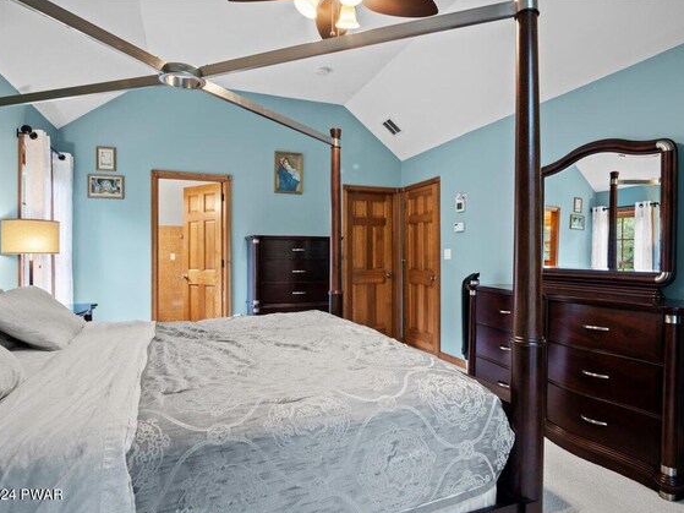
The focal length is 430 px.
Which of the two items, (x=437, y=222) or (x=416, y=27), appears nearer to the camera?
(x=416, y=27)

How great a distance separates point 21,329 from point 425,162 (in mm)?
4342

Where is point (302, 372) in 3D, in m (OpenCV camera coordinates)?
(-0.14, 0.42, 1.54)

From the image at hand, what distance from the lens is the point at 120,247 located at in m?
4.65

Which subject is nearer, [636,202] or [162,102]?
[636,202]

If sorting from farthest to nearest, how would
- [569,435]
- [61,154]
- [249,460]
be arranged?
1. [61,154]
2. [569,435]
3. [249,460]

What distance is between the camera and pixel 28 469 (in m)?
0.94

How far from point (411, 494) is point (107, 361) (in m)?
1.15

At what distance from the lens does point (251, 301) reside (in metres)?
4.57

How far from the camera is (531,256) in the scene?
1.32m

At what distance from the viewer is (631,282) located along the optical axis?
256cm

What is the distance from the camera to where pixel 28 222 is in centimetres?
320

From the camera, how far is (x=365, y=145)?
219 inches

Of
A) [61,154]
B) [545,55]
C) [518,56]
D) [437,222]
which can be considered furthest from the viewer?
[437,222]

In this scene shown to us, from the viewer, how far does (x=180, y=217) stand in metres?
6.90

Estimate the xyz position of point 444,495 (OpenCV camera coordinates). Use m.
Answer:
(0.31, 0.72, 1.27)

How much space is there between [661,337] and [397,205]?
3.92 meters

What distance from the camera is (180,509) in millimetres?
1026

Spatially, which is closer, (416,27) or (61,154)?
(416,27)

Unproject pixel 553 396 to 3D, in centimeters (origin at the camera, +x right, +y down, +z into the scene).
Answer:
(136, 89, 268)

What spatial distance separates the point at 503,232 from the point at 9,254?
4004mm

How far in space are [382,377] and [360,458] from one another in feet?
0.99

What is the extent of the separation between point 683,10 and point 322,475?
2986 mm
